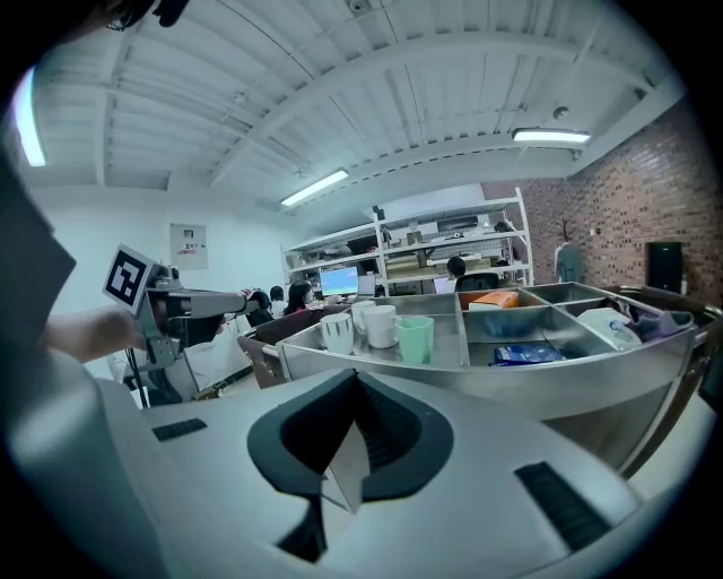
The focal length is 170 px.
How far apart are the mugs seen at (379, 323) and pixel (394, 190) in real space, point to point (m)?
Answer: about 3.03 m
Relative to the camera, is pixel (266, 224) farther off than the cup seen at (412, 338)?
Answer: yes
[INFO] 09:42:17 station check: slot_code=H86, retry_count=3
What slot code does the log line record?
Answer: The log line records the slot code H86.
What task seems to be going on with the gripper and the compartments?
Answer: Picking or sorting items
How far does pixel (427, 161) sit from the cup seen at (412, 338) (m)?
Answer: about 3.22 m
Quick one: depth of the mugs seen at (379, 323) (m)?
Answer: about 0.41 m
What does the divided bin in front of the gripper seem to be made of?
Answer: Shiny metal, like stainless steel
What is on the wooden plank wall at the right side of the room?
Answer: The wall on the right is brick, not wooden planks, and some clothing hangs near it.
